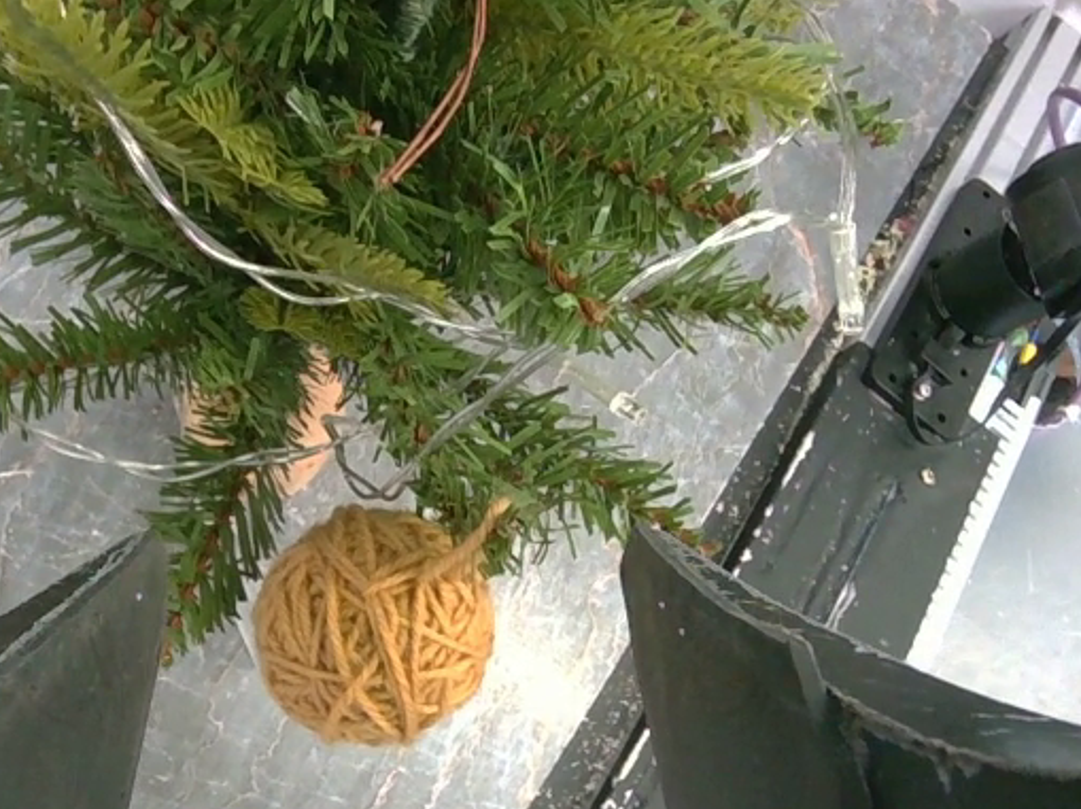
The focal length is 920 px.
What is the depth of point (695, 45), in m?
0.164
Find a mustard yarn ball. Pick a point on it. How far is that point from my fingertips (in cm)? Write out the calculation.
Where the fingertips would meet: pixel (395, 550), depth ≈ 14.9 cm
Mustard yarn ball: pixel (372, 625), depth ≈ 18.8 cm
Forward = object depth − fingertip depth = 18.8 − 14.9 = 3.9 cm
Right of the fingertips ≈ -0.5 cm
Down from the fingertips ≈ 2.0 cm
Distance = √(forward² + right² + down²) = √(3.9² + (-0.5)² + 2.0²) = 4.4 cm
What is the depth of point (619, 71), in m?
0.167
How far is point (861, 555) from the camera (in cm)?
53.5
